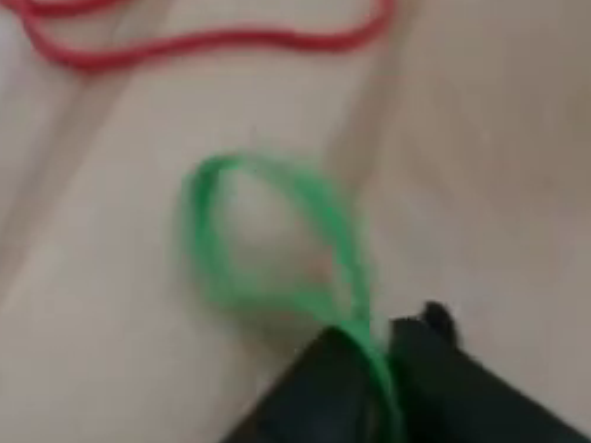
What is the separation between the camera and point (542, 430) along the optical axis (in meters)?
0.070

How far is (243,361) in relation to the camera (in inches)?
4.32

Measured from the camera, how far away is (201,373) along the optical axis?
10.9 cm

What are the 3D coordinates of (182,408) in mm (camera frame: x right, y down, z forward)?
(-16, 26, 106)

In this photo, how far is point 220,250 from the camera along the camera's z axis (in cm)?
11.8

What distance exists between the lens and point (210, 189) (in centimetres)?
12.3

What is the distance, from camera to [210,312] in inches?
4.46

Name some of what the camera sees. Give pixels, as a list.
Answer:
- green rubber band (290, 267)

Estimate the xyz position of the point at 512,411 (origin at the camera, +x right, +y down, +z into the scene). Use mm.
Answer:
(21, 19, 75)

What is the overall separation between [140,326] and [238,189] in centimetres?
2.7

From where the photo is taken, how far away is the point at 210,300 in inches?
4.50

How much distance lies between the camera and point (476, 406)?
0.077 m
